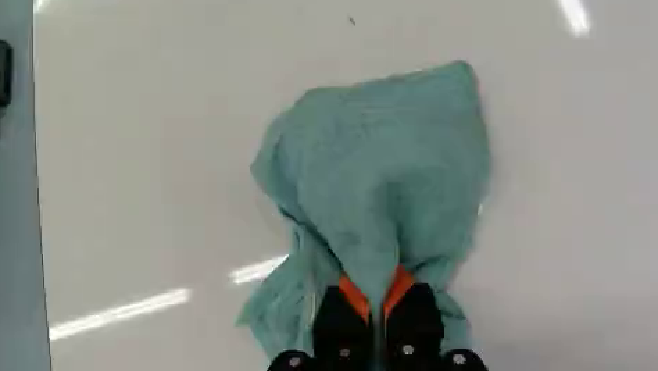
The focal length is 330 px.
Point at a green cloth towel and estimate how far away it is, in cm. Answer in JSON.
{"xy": [375, 168], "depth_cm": 19.6}
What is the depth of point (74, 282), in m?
0.289
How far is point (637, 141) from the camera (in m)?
0.191
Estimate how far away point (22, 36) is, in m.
1.671
